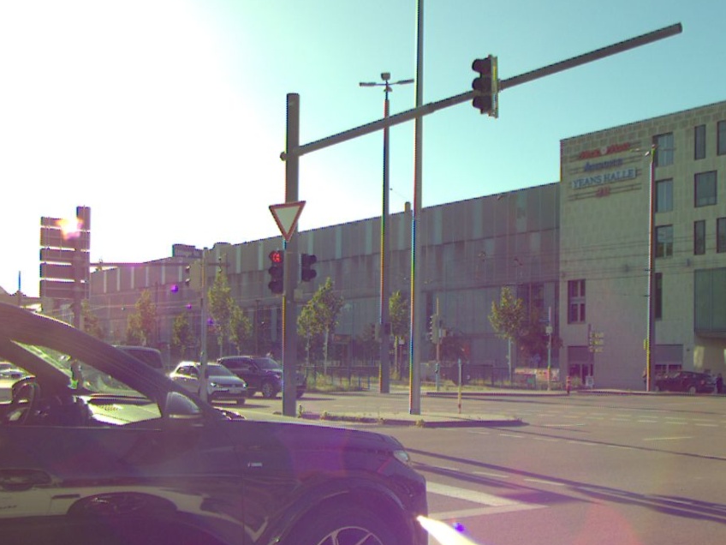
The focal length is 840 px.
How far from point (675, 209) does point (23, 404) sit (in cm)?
7058

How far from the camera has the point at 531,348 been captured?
73.4m

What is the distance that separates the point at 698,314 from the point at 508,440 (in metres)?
58.9

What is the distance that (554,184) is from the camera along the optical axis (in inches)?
3087

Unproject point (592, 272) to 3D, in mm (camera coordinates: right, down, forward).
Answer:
(19005, 175, 74685)

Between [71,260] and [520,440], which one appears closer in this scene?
[520,440]

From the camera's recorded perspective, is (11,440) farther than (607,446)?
No

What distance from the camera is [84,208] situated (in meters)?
32.4

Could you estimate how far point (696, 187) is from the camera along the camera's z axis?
69.4 metres

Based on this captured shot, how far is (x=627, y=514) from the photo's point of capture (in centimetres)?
785

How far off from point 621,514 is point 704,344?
219ft

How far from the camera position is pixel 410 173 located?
20.4 metres

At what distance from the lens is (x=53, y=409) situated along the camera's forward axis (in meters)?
4.48

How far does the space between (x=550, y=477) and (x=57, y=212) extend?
86.2 feet

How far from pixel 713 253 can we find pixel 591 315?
10784mm

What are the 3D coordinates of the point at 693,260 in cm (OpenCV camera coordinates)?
(2483, -72, 6872)

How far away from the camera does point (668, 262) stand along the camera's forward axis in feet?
230

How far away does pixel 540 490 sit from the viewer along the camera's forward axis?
29.4ft

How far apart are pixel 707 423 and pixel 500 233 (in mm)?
63474

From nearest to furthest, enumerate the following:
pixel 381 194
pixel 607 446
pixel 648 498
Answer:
pixel 648 498 < pixel 607 446 < pixel 381 194

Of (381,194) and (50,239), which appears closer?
(50,239)

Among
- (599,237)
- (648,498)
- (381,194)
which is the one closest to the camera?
(648,498)

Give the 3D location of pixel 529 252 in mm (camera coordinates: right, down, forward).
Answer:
(14719, -1560, 79798)
